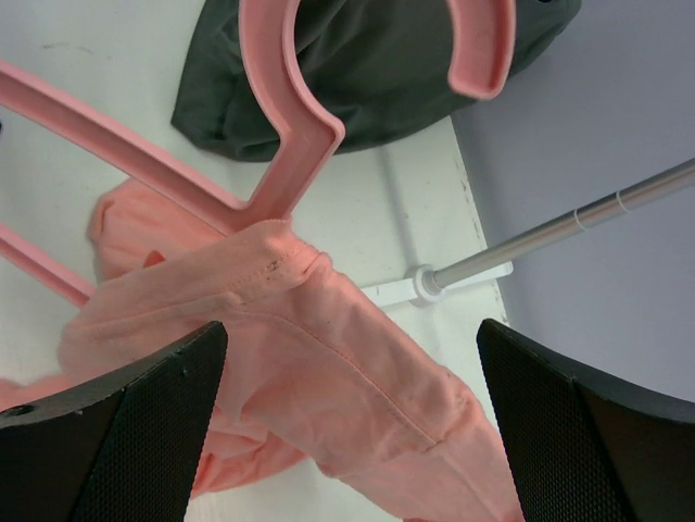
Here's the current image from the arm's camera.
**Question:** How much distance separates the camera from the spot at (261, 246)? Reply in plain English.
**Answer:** The spot at (261, 246) appears at a camera distance of 15.9 centimetres.

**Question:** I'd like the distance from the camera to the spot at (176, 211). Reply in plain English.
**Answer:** The picture puts the spot at (176, 211) at a depth of 42.7 centimetres.

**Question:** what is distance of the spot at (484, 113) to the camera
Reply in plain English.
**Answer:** Relative to the camera, the spot at (484, 113) sits at a depth of 73.8 centimetres.

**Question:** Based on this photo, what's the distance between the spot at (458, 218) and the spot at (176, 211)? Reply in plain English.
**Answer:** The distance from the spot at (458, 218) to the spot at (176, 211) is 44.5 centimetres.

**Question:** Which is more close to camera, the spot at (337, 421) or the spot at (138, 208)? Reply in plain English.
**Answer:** In the depth comparison of the spot at (337, 421) and the spot at (138, 208), the closer one is the spot at (337, 421).

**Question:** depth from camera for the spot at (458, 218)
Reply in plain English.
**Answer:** From the viewpoint of this photo, the spot at (458, 218) is 70.2 centimetres away.

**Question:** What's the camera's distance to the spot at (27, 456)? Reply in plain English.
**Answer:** The spot at (27, 456) sits 6.3 centimetres from the camera.

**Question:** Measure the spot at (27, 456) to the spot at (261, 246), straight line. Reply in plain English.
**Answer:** A string stretched from the spot at (27, 456) to the spot at (261, 246) would measure 10.4 centimetres.

